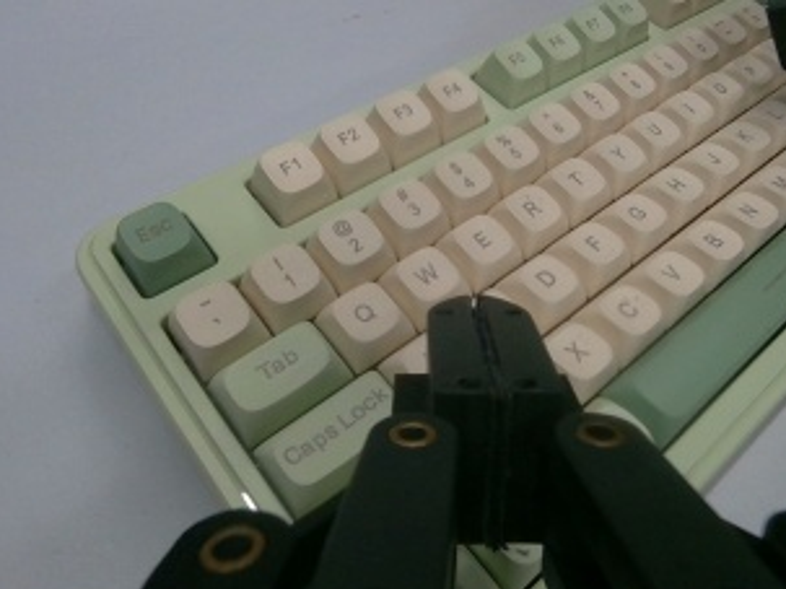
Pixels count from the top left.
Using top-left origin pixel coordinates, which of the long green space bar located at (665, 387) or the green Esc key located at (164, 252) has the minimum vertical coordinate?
The green Esc key.

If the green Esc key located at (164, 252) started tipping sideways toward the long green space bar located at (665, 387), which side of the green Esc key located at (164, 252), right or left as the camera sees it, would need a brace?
Right.

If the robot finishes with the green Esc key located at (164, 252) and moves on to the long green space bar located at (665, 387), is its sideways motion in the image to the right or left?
Right.

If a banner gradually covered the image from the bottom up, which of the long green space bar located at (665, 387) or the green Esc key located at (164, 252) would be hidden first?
The long green space bar.

